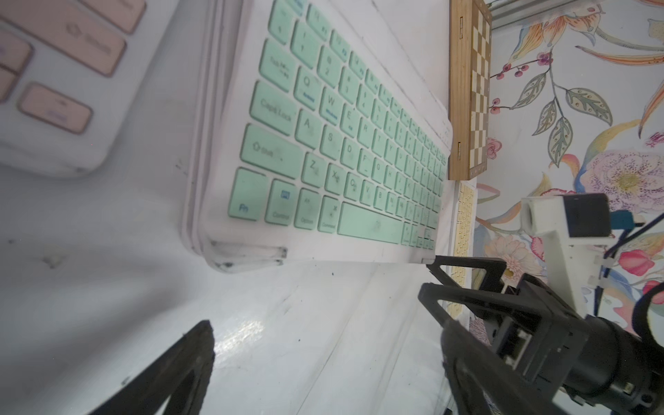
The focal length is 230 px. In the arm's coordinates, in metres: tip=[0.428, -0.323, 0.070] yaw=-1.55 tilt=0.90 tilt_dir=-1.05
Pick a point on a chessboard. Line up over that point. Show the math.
Chessboard: pixel (469, 48)
Going straight down, the gripper lands at: (256, 291)
Error right in the picture: about 0.308 m
Error up in the picture: about 0.231 m
Picture right, in the arm's axes = (cos(yaw), sin(yaw)) = (cos(-1.55), sin(-1.55)) = (0.021, -1.000)
Picture up, in the arm's axes = (-sin(yaw), cos(yaw)) = (1.000, 0.021)
Move = error right * picture right + error up * picture up = 0.308 * (0.021, -1.000) + 0.231 * (1.000, 0.021) = (0.237, -0.303) m
Goal = tip + move = (0.428, -0.323) + (0.237, -0.303) = (0.665, -0.626) m
Distance to move = sqrt(0.237^2 + (-0.303)^2) = 0.385 m
Lined up already (within 0.02 m)? 0.385 >= 0.02, so no
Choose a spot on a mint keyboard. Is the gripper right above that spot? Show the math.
Mint keyboard: pixel (353, 159)
Going straight down, the gripper lands at: (256, 291)
Error right in the picture: about 0.048 m
Error up in the picture: about 0.071 m
Picture right, in the arm's axes = (cos(yaw), sin(yaw)) = (cos(-1.55), sin(-1.55)) = (0.021, -1.000)
Picture up, in the arm's axes = (-sin(yaw), cos(yaw)) = (1.000, 0.021)
Move = error right * picture right + error up * picture up = 0.048 * (0.021, -1.000) + 0.071 * (1.000, 0.021) = (0.072, -0.047) m
Goal = tip + move = (0.428, -0.323) + (0.072, -0.047) = (0.500, -0.370) m
Distance to move = sqrt(0.072^2 + (-0.047)^2) = 0.086 m
Lined up (within 0.02 m)? 0.086 >= 0.02, so no
